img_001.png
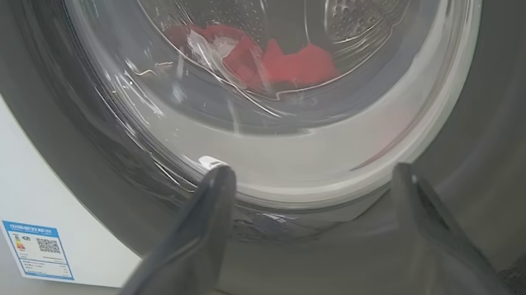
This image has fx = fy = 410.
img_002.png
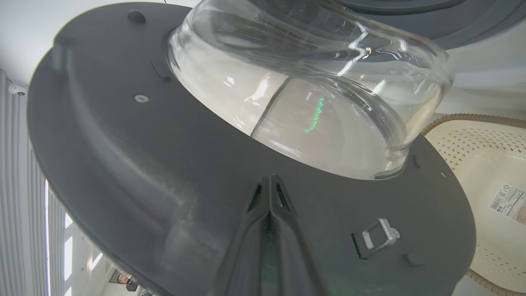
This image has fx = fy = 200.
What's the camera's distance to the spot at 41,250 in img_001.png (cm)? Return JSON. {"value_cm": 55.8}
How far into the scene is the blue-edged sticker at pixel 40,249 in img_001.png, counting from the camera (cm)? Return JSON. {"value_cm": 55.6}
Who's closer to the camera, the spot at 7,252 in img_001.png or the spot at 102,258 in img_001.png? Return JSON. {"value": "spot at 102,258 in img_001.png"}
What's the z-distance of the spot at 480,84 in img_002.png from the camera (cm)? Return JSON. {"value_cm": 28.3}
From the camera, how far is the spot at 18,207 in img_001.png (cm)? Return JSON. {"value_cm": 50.9}
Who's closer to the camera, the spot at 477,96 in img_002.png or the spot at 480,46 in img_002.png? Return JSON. {"value": "spot at 480,46 in img_002.png"}
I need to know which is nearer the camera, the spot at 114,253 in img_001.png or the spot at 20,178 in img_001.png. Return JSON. {"value": "spot at 20,178 in img_001.png"}
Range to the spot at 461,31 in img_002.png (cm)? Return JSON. {"value_cm": 24.0}
